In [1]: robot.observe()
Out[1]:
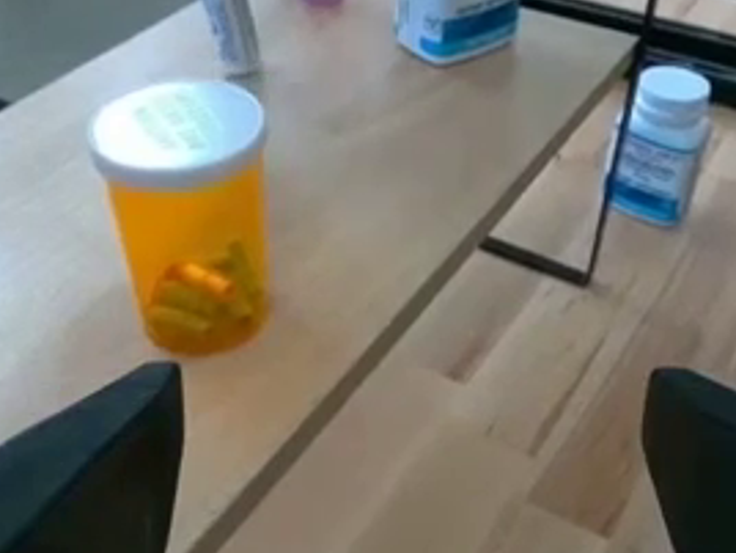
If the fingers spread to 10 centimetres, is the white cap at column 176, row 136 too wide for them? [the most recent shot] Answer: No.
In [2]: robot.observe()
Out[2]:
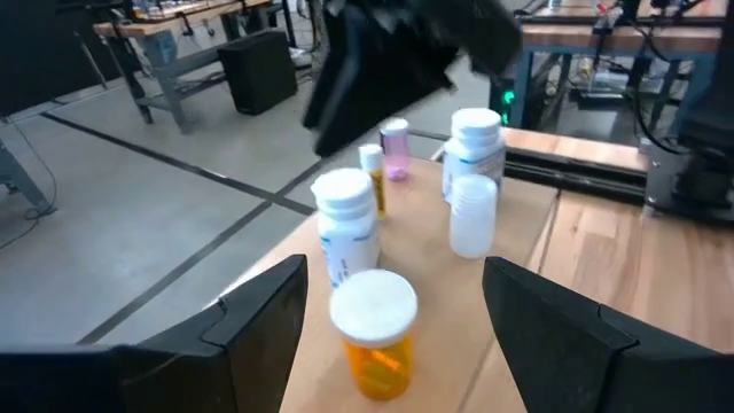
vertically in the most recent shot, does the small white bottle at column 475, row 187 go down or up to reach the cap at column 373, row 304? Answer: Down.
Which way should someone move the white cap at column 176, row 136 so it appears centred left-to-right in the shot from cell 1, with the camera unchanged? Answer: Right.
